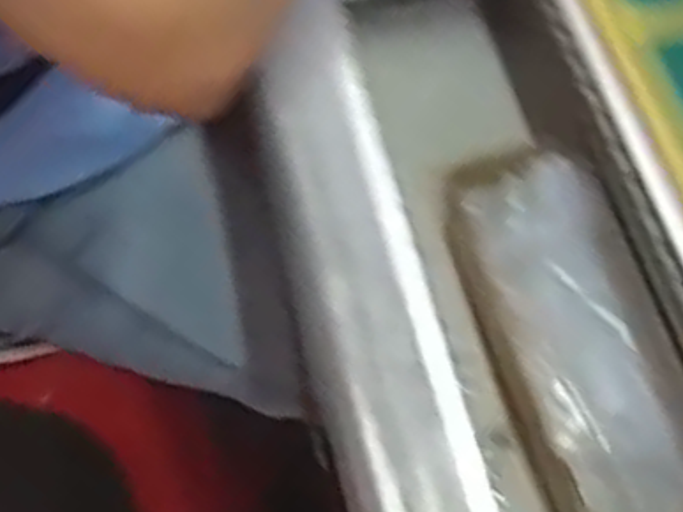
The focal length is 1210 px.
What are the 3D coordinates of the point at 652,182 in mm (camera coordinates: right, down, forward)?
(136, -32, 523)

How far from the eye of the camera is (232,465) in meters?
1.15

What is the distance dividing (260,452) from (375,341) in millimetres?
695

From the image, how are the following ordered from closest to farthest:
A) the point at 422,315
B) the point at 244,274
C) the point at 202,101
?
the point at 422,315 < the point at 202,101 < the point at 244,274

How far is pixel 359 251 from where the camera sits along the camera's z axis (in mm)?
500

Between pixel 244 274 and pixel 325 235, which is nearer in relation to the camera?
pixel 325 235

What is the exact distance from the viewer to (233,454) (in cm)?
114.9

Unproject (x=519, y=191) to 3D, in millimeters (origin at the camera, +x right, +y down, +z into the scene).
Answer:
(91, -33, 612)

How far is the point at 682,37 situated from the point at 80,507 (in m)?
1.21

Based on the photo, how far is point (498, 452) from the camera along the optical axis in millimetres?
566

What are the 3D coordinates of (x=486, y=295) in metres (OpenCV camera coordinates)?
(0.072, 0.020, 0.598)

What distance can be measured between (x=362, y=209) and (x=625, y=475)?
167 mm

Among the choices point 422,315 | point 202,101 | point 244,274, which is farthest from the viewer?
point 244,274

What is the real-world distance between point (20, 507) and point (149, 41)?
1.17m

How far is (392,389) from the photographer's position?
466mm

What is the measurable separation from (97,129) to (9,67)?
71mm

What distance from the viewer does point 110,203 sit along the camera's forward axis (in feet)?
2.50

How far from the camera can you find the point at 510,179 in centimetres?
61.5

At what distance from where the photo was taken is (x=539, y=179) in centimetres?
61.1

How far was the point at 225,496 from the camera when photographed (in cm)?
115.6

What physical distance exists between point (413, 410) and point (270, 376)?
297mm

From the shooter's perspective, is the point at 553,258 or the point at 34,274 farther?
the point at 34,274

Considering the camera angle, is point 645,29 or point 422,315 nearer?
point 422,315
